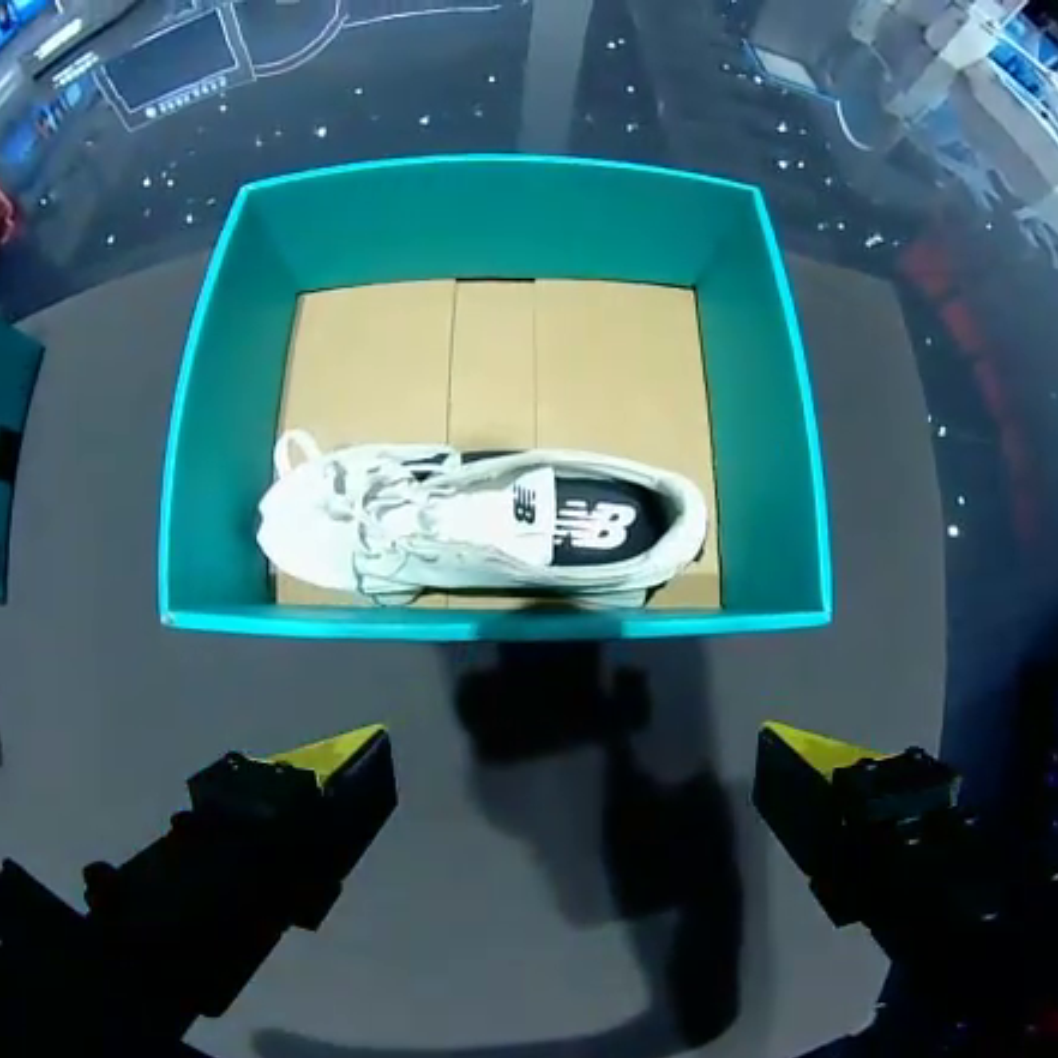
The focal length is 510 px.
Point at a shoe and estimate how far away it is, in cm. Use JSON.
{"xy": [385, 521], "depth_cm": 26.9}
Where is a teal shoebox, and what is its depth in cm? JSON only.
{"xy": [437, 217], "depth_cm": 30.3}
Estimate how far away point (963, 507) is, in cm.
44.8
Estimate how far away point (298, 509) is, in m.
0.283
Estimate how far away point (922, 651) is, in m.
0.421
